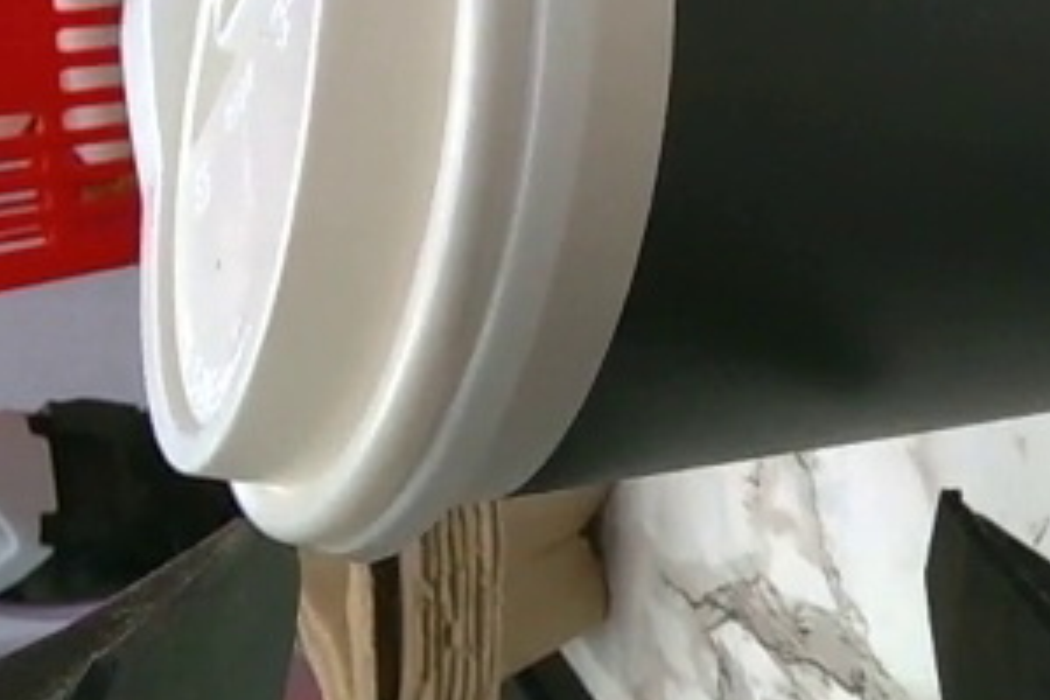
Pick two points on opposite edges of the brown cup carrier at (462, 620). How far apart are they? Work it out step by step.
True size ≈ 8.3 cm
Opposite edges: (313, 667), (604, 577)
Size in pixels = √((604 − 313)² + (667 − 577)²) = 305 px
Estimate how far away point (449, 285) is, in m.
0.101
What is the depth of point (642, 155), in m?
0.105
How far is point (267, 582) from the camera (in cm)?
13.6
